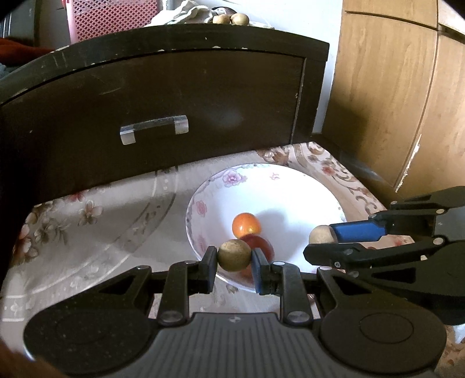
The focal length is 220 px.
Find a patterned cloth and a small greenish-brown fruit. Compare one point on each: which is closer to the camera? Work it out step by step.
Patterned cloth: pixel (76, 240), depth ≈ 20.9 cm
Small greenish-brown fruit: pixel (234, 252), depth ≈ 13.4 cm
Comparison: 13.4 < 20.9
Answer: small greenish-brown fruit
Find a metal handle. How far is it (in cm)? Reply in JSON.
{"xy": [180, 122], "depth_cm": 24.2}
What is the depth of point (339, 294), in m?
0.067
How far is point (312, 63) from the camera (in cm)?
25.7
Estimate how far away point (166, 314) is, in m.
0.060
